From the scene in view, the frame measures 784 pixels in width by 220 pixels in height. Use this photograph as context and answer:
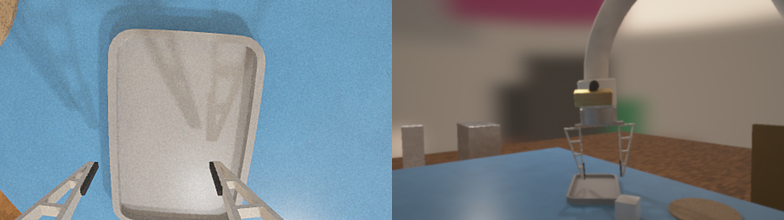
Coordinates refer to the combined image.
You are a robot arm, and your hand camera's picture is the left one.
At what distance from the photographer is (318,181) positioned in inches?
7.60

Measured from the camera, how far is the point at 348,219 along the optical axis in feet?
0.69

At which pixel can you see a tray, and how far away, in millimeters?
(180, 123), 170 millimeters

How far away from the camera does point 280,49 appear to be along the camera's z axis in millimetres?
161

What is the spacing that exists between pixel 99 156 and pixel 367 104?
201mm

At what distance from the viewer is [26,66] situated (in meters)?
0.16

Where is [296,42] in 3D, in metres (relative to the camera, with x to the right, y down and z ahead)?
(0.066, -0.043, 0.160)

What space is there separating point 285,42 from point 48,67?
0.16 metres

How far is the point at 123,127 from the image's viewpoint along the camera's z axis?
169 mm

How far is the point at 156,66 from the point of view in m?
0.16

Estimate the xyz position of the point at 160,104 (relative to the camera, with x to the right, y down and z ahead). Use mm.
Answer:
(-22, -4, 165)

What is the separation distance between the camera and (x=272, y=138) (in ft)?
0.59

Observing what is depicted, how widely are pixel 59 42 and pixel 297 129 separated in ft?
0.56

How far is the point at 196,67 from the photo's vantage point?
15.9 centimetres
